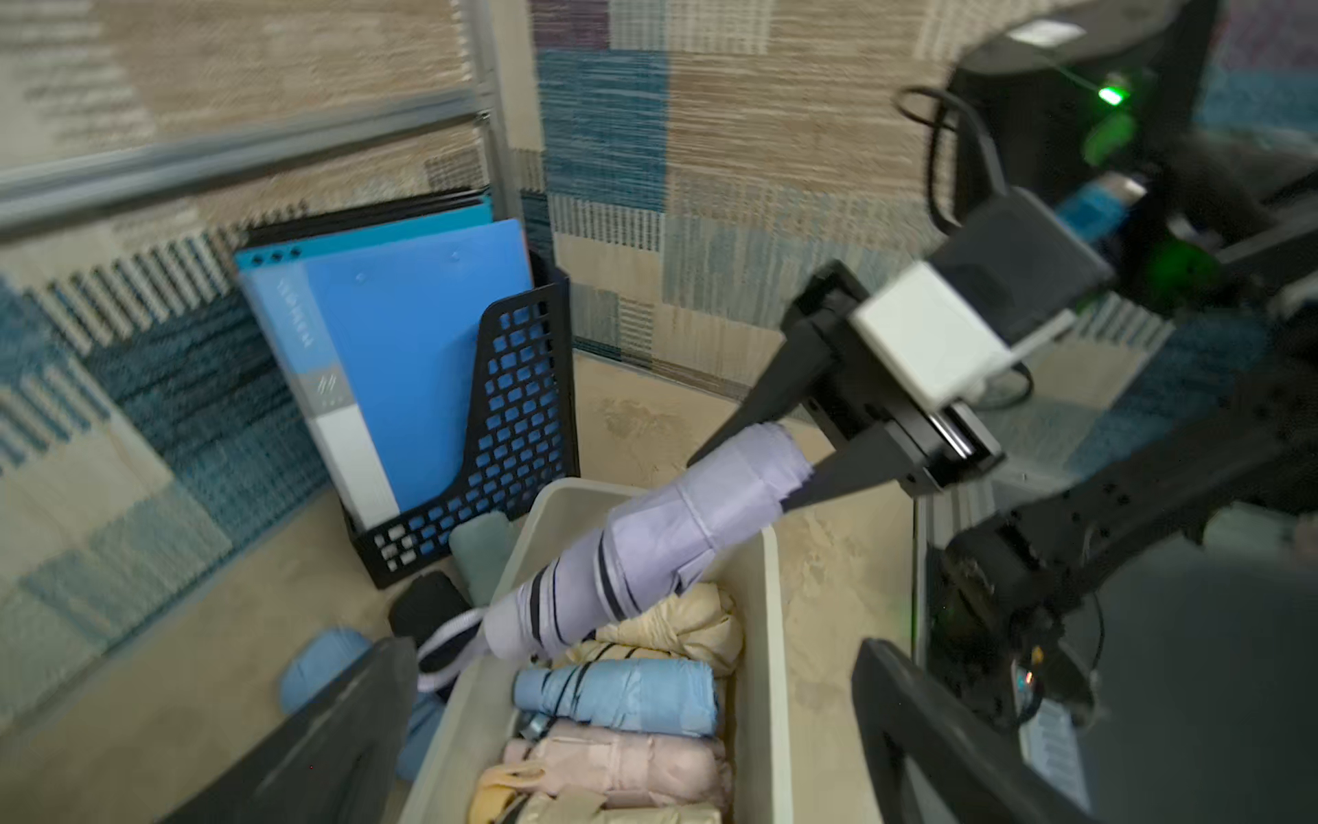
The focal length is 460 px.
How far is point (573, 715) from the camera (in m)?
0.349
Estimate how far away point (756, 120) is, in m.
0.569
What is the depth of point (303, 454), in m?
0.611
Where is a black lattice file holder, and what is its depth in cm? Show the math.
Pixel: (519, 453)
Opposite edges: (403, 577), (570, 336)
Span in pixels = √((570 − 403)² + (577 − 336)²) = 293 px
Real span ≈ 30.8 cm
Distance from the camera = focal length × real span / span in pixels = 460 × 30.8 / 293 = 48.4 cm
